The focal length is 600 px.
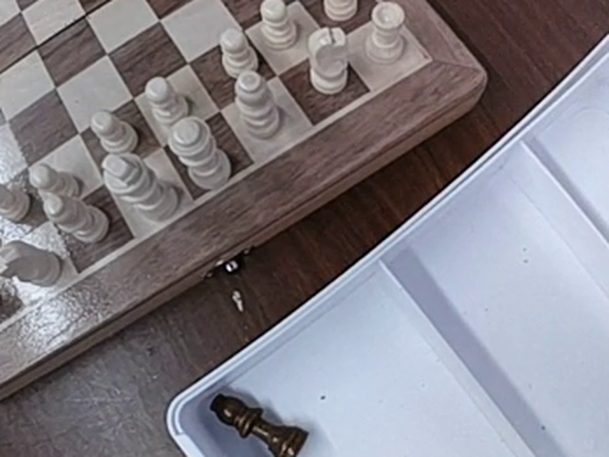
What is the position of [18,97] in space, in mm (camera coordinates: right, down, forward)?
(-142, -65, 268)

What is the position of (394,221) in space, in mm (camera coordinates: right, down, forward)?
(41, -3, 271)

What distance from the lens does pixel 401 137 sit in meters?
0.255

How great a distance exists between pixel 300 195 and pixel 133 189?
0.238 feet

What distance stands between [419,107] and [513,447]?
156 millimetres

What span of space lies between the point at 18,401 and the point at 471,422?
8.40 inches

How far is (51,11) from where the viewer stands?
278 millimetres

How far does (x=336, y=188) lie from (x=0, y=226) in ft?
0.516

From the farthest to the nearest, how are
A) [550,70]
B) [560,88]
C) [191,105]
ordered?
[550,70] → [191,105] → [560,88]

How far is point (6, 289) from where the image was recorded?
24.8 cm

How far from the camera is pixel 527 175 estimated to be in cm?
25.4

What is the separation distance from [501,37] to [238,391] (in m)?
0.218

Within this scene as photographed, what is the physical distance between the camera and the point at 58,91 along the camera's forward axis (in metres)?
0.267

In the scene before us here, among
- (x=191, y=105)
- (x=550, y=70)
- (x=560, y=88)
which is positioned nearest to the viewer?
(x=560, y=88)

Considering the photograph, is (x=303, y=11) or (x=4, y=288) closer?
(x=4, y=288)

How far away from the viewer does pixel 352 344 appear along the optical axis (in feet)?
0.843

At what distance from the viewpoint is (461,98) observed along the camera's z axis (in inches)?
10.11

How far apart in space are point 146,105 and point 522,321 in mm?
197

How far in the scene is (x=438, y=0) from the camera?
0.295 meters

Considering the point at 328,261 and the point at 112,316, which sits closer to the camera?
the point at 112,316

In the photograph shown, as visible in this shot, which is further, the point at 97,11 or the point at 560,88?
the point at 97,11

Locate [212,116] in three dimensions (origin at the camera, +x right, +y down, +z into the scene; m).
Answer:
(-0.041, -0.050, 0.260)

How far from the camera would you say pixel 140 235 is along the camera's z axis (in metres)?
0.250
